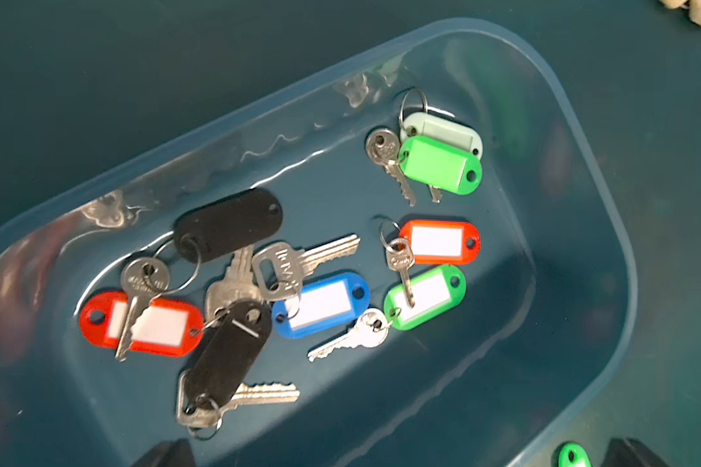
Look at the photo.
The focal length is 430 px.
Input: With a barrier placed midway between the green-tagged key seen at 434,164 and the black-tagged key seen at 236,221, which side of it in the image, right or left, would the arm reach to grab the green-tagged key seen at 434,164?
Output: right
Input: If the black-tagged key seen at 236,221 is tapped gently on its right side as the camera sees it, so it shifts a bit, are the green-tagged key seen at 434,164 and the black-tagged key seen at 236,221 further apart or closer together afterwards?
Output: further apart
